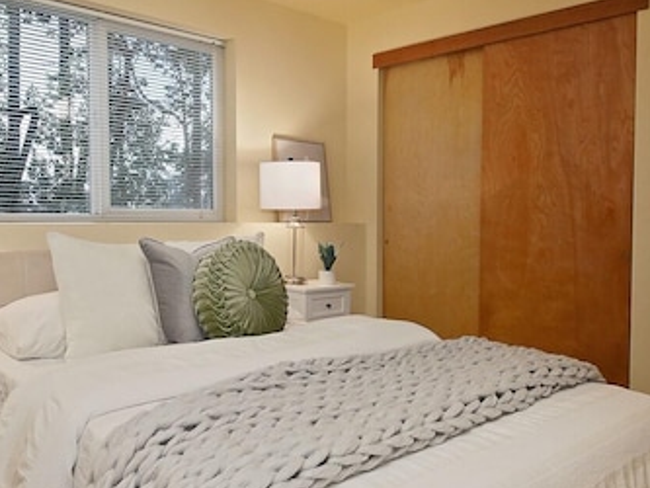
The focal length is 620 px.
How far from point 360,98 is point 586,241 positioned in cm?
173

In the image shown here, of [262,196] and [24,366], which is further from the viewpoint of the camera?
[262,196]

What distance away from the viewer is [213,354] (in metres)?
1.95

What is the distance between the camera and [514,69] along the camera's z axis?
348 cm

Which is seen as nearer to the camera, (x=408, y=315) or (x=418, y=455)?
(x=418, y=455)

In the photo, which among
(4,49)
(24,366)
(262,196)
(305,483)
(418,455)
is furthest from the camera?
(262,196)

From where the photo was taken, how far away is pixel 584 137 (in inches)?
128

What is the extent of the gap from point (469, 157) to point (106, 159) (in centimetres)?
205

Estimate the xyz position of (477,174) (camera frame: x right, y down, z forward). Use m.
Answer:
(0.88, -0.40, 3.69)

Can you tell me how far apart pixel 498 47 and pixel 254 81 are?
139cm

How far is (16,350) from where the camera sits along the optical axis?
219cm

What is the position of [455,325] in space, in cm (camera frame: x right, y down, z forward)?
(78, 49, 382)

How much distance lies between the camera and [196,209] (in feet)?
11.7

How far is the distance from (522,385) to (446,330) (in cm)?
220

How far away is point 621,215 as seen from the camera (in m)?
3.15

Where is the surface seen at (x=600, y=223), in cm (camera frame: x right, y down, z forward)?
(138, -10, 322)

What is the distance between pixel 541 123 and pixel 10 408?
2.87 m

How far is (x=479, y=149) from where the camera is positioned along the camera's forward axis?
3.67 m

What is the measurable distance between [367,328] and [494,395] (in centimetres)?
79

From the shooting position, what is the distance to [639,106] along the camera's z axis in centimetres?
307

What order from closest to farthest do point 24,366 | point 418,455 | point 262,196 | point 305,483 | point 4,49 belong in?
point 305,483 < point 418,455 < point 24,366 < point 4,49 < point 262,196

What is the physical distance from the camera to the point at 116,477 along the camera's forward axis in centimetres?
123

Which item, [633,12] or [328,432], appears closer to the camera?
[328,432]
